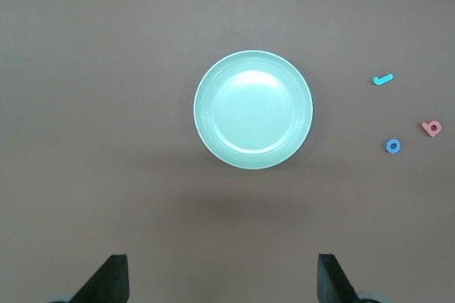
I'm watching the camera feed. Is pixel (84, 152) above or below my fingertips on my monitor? above
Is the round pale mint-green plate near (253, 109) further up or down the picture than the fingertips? up
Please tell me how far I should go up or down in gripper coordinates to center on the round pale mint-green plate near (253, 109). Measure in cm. up by 8
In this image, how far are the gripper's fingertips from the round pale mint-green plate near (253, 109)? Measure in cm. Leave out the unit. 41
